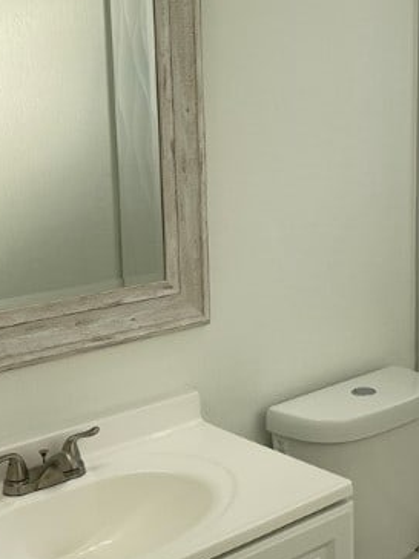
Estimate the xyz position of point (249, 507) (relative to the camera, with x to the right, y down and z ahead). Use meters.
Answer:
(0.07, 0.39, 1.53)

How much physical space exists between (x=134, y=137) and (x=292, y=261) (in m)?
0.48

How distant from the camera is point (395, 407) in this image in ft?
6.27

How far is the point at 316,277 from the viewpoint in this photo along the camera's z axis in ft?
6.74

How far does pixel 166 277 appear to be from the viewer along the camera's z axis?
182 cm

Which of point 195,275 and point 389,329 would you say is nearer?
point 195,275

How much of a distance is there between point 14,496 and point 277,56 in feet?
3.37

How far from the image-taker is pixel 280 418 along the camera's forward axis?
1.93m

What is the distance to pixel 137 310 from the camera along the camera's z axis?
70.5 inches

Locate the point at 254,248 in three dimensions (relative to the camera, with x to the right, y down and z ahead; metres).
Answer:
(0.10, -0.07, 1.94)

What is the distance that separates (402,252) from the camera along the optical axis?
7.20 feet

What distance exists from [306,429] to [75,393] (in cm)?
49

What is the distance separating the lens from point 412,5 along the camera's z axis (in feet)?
6.87

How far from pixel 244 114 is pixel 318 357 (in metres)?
0.60

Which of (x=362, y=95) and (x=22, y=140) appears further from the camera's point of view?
(x=362, y=95)

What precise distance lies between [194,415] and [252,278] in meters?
0.32

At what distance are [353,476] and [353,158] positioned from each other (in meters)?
0.72

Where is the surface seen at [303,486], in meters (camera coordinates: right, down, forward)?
(0.17, 0.37, 1.60)

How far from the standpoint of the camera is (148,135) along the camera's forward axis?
5.77 feet

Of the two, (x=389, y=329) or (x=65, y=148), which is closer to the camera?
(x=65, y=148)

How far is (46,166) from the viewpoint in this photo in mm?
1658
